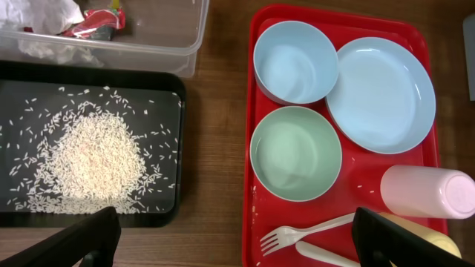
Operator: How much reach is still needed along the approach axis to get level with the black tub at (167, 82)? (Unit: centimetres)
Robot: Approx. 24.8 cm
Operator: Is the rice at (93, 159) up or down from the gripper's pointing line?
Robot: Down
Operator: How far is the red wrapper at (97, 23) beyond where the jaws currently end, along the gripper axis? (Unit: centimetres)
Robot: Approx. 28.5 cm
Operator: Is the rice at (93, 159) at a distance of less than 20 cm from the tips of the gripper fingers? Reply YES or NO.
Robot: NO
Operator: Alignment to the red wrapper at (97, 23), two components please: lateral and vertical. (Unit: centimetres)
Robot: 19.0 cm to the left, 6.5 cm up
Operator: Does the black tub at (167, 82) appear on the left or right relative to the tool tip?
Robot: Left
